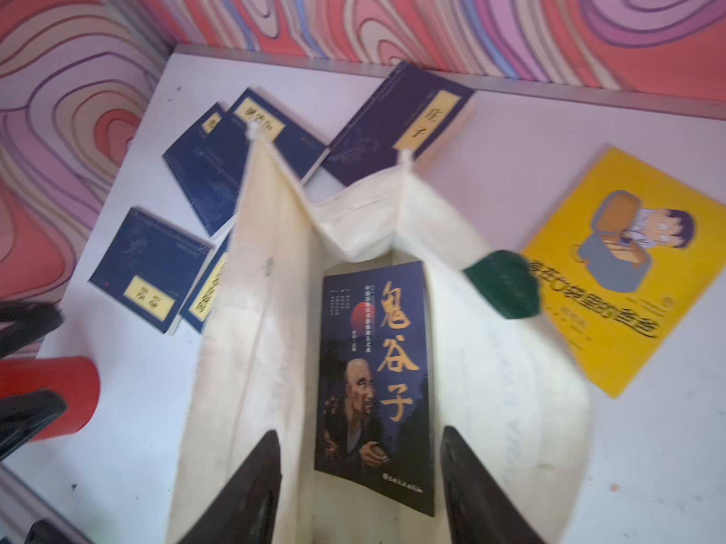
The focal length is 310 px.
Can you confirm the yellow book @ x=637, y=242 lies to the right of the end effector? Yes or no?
Yes.

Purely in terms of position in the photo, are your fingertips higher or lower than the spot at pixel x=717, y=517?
Higher.

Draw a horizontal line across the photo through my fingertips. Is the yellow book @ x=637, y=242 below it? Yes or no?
No.

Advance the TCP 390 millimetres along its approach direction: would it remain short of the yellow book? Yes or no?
No.

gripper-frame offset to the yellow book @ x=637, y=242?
Right: 287 millimetres, down: 31 millimetres, forward: 243 millimetres.

